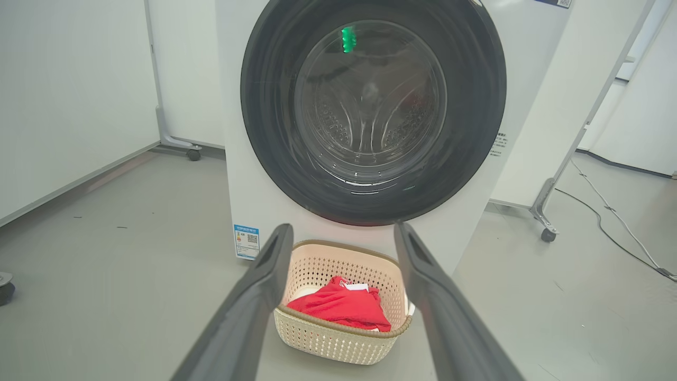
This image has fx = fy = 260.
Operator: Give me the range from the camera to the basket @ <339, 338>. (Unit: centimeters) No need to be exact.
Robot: Around 46 centimeters.
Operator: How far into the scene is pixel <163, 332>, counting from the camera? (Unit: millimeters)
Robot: 517 millimeters from the camera.
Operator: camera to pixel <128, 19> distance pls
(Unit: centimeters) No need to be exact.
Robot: About 88 centimeters.
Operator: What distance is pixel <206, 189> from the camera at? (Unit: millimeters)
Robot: It's 990 millimeters away.
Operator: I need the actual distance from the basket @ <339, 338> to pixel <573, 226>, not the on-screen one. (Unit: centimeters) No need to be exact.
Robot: About 137 centimeters.
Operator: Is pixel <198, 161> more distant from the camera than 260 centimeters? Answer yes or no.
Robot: No
